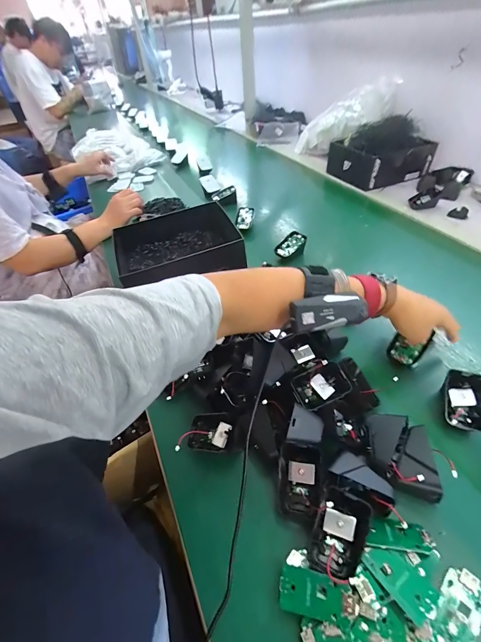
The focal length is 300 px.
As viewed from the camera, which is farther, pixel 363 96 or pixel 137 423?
pixel 363 96

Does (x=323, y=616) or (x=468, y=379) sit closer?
(x=323, y=616)

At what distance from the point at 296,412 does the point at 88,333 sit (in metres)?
0.22

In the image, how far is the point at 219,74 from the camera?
1719 mm

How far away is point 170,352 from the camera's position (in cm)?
23.1

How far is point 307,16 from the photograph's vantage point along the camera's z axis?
3.922ft

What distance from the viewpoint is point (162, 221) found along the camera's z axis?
0.65 metres

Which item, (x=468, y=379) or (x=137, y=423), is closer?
(x=468, y=379)

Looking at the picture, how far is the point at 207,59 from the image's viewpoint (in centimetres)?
156.7

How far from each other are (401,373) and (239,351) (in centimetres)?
28.4

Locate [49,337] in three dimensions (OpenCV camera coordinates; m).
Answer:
(-0.107, 0.009, 0.167)

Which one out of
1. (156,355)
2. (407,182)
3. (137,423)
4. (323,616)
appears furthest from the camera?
(407,182)

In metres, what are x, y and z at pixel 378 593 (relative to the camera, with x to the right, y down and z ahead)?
(0.118, 0.233, 0.254)

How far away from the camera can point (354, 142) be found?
2.765 feet

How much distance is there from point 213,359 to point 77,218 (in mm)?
941

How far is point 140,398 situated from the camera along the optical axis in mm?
225

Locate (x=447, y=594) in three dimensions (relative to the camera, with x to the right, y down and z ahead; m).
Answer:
(0.179, 0.236, 0.256)

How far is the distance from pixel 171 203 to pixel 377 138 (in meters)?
0.59

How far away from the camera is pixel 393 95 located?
979mm

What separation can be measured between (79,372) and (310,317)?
0.653 feet

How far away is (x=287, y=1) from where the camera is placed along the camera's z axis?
3.782ft

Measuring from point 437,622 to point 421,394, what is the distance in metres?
0.28

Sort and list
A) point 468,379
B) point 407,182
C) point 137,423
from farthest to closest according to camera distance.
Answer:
point 407,182 → point 137,423 → point 468,379
